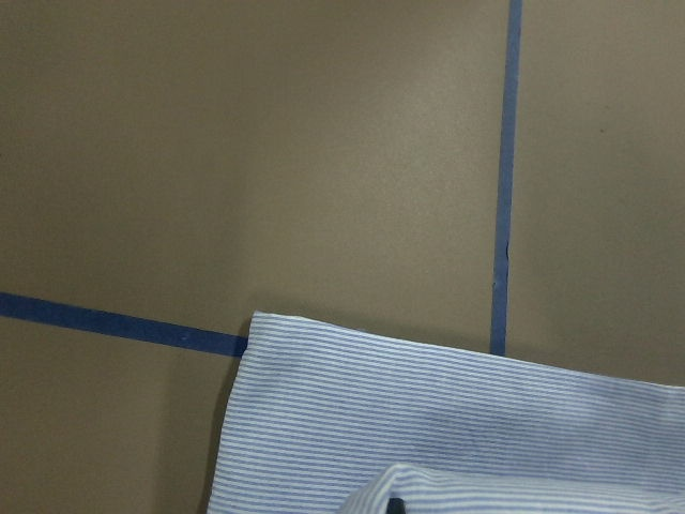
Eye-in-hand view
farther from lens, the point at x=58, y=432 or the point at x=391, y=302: the point at x=391, y=302
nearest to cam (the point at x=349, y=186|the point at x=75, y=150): the point at x=75, y=150
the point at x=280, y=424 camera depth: 9 in
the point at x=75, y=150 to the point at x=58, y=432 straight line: 5 in
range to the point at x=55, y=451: 8 in
